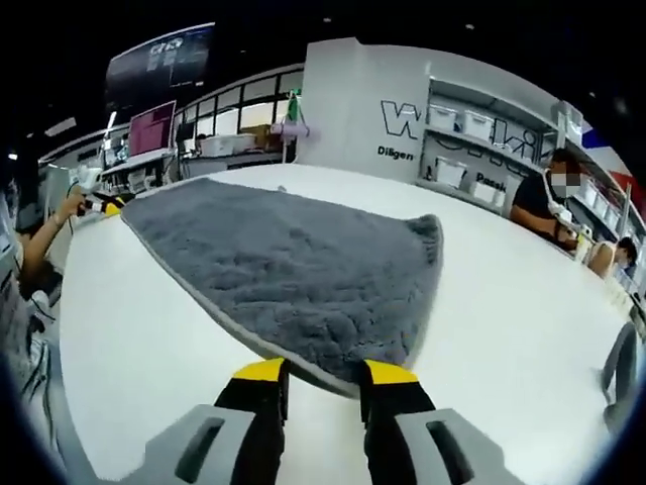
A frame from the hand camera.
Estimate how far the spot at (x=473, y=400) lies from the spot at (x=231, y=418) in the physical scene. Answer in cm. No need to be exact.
Close to 15cm.
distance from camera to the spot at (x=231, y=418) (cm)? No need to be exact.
Approximately 5cm.
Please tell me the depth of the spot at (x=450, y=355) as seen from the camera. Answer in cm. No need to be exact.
13cm, roughly.
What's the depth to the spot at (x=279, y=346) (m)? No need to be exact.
0.13m, roughly.
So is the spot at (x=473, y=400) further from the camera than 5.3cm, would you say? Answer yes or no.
Yes
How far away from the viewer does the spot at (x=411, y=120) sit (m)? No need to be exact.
Roughly 2.03m from the viewpoint.
